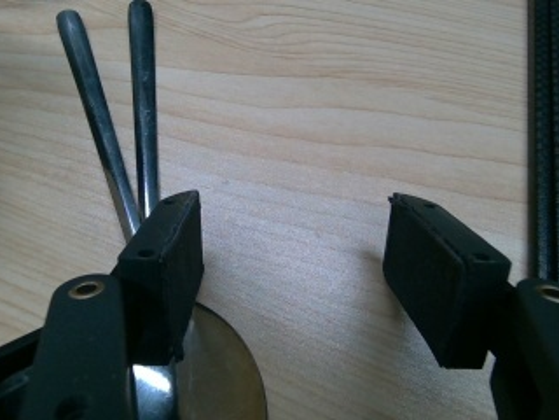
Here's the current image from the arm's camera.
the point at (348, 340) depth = 0.099m
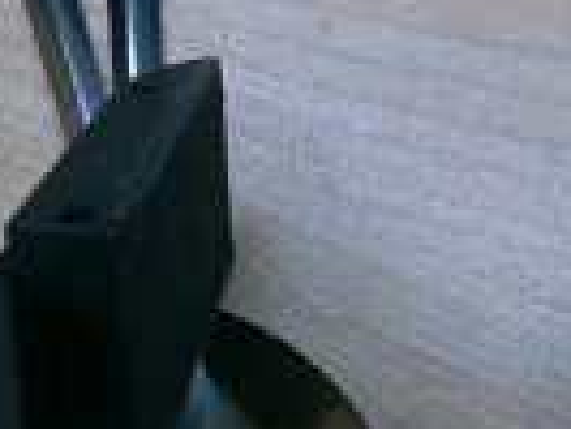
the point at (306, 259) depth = 0.108m
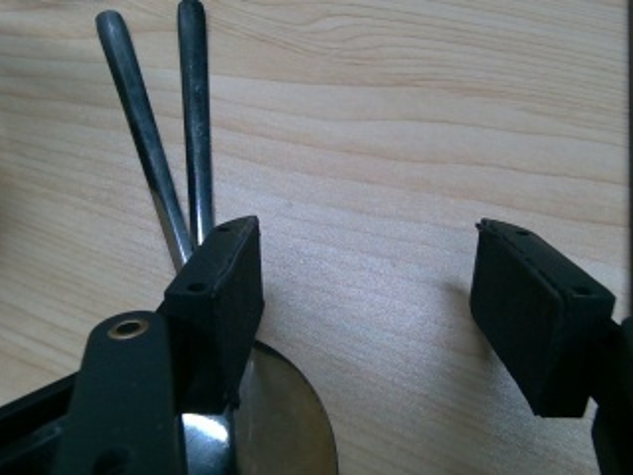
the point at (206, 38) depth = 0.159m
